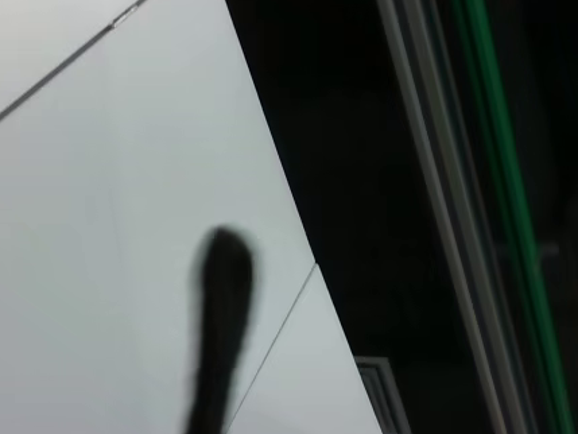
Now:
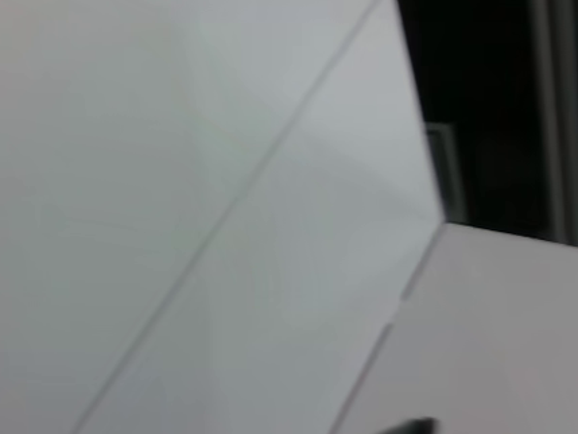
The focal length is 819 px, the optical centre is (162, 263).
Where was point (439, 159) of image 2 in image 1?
[382, 391]
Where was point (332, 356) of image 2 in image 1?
out of view
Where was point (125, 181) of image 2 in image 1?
out of view
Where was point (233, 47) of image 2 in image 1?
[182, 343]
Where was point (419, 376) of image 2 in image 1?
out of view
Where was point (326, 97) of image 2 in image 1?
[275, 376]
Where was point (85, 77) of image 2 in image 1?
[39, 396]
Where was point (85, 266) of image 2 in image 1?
out of view
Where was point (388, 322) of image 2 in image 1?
out of view
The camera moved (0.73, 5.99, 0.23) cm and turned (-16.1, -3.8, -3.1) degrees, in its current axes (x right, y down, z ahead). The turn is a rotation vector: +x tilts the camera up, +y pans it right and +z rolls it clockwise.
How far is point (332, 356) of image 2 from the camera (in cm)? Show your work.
Match in image 1: out of view, so can't triangulate
Depth by eye ≈ 105.5 cm
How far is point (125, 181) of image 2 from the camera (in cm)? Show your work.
Match in image 1: out of view, so can't triangulate
Depth by eye ≈ 66.4 cm
